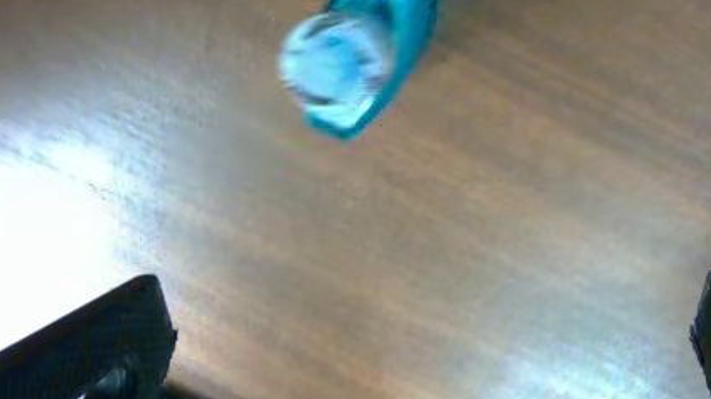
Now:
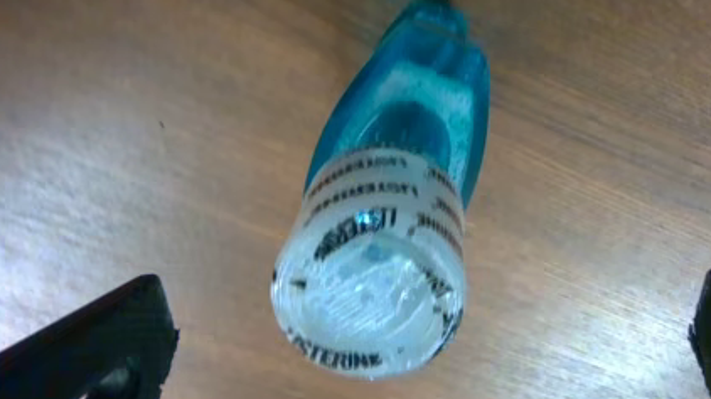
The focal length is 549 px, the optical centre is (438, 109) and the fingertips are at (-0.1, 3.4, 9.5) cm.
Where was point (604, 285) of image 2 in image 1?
[543, 206]
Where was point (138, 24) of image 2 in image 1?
out of view
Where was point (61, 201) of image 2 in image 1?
[128, 102]
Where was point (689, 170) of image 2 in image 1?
[613, 115]
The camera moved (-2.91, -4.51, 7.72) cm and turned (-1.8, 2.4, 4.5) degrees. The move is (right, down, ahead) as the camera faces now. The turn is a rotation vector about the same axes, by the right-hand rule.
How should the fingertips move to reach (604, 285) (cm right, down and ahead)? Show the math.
Match in image 1: (543, 206)
Lens distortion: small
With the camera's turn undone = (543, 206) rotated by (1.8, -2.4, -4.5) degrees = (525, 180)
Shift in y = 180 - 285 = -105 px
Pixels from centre = 180 - 109 = 71 px
Depth = (focal length · move down - pixels from centre · move ahead) / shift = (549 · (-4.51) - 71 · 7.72) / (-105) = (-2475.99 - 548.12) / (-105) = -3024.11 / (-105) = 28.8 cm
Right of the camera = (x - centre x) · depth / focal length = (604 - 438) · 28.8 / 549 = 8.7 cm
Down from the camera = (y - centre y) · depth / focal length = (285 - 109) · 28.8 / 549 = 9.2 cm
Offset = (right, down, depth) - fingertips = (8.7, 9.2, 28.8) - (-0.1, 3.4, 9.5) = (8.8, 5.8, 19.3) cm
Between the fingers? no
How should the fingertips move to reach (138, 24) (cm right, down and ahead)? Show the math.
Match in image 1: out of view, so can't triangulate
Depth by eye ≈ 24.8 cm
Right of the camera = (x - centre x) · depth / focal length = (138 - 438) · 24.8 / 549 = -13.6 cm
Down from the camera = (y - centre y) · depth / focal length = (24 - 109) · 24.8 / 549 = -3.8 cm
Offset = (right, down, depth) - fingertips = (-13.6, -3.8, 24.8) - (-0.1, 3.4, 9.5) = (-13.5, -7.2, 15.3) cm
Between the fingers? no
